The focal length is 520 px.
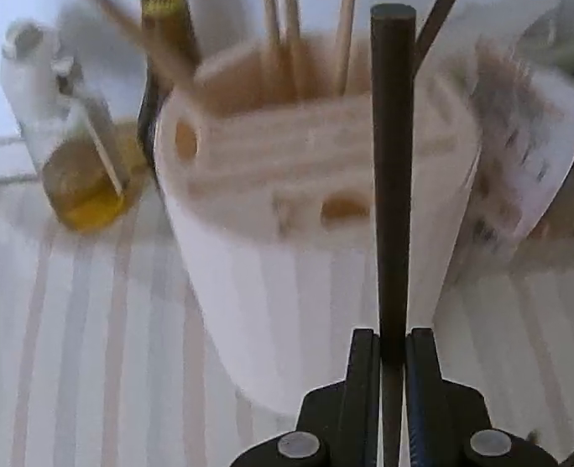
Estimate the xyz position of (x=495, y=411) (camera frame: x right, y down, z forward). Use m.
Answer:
(0.135, 0.122, 0.309)

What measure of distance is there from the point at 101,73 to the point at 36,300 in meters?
0.186

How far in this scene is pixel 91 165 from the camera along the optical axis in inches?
14.65

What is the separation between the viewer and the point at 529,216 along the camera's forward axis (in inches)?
12.46

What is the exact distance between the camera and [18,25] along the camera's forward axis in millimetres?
297

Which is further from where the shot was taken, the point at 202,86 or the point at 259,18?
the point at 259,18

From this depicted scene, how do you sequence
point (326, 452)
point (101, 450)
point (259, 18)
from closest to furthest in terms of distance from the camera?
1. point (326, 452)
2. point (101, 450)
3. point (259, 18)

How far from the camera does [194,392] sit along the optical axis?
33.4 centimetres

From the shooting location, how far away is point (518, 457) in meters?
0.067

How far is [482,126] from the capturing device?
322 mm

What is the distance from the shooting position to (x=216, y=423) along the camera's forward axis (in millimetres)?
321

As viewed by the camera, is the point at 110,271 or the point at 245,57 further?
the point at 110,271

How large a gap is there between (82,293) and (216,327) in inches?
6.82

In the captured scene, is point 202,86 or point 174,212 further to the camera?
point 202,86

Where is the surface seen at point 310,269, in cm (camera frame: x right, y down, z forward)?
(0.8, 1.2, 17.8)

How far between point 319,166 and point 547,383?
246mm

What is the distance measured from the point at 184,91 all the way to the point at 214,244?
3.16 inches

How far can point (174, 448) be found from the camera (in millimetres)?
311

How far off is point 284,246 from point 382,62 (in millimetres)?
111

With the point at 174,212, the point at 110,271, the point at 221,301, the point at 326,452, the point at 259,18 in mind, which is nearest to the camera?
the point at 326,452

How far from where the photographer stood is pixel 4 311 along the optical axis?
14.70 inches

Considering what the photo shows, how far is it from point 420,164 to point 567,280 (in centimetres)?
25.0

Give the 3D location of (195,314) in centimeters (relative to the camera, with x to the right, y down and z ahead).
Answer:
(-6.8, 5.8, 36.7)
